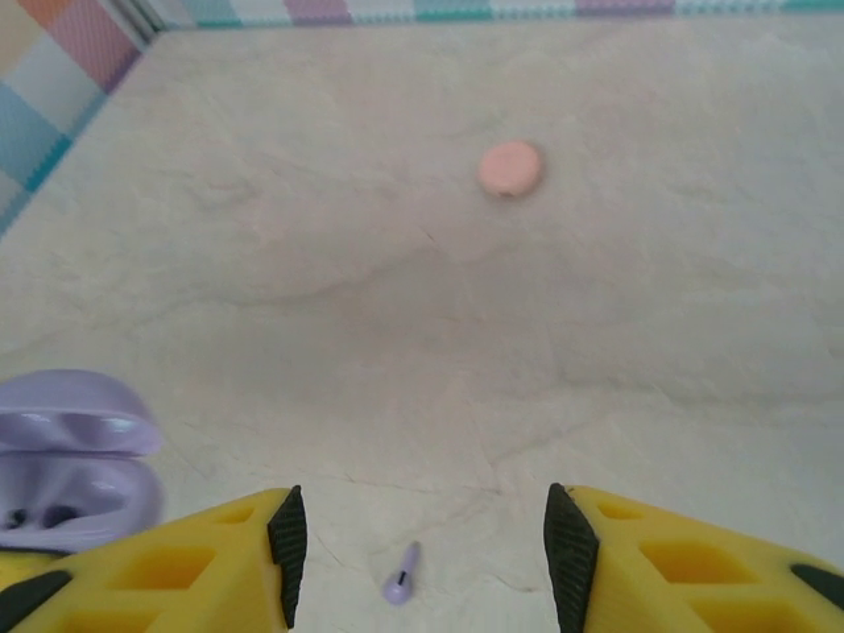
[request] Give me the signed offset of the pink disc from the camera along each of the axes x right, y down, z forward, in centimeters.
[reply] 7.3, -11.6, 40.1
